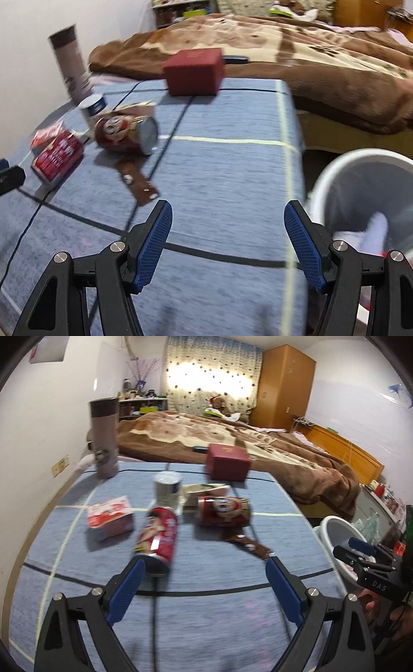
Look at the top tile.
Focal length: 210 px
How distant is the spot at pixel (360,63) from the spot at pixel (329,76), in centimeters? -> My estimate is 31.5 centimeters.
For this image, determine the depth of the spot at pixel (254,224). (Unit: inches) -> The camera is 7.3 inches from the spot at pixel (254,224).
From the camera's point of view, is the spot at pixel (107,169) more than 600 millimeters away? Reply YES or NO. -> NO
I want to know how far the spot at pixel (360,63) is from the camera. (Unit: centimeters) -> The spot at pixel (360,63) sits about 58.7 centimeters away.
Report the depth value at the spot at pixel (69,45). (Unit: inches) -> Around 13.5 inches.
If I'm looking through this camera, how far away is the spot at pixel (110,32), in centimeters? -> It's roughly 137.6 centimeters from the lens.
